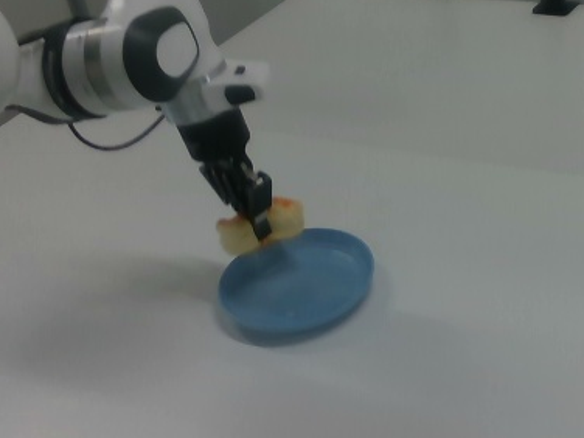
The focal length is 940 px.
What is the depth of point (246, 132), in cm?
111.3
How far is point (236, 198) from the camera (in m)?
1.133
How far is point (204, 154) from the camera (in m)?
1.091
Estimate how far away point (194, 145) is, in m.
1.088
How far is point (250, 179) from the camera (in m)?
1.101
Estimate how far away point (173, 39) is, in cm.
96.5
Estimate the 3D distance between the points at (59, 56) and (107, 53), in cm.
6.0
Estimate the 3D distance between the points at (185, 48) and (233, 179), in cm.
19.5
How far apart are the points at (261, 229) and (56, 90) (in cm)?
30.7
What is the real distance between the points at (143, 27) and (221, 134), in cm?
17.6
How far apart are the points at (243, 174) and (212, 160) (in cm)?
3.9
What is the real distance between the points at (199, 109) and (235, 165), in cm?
8.3
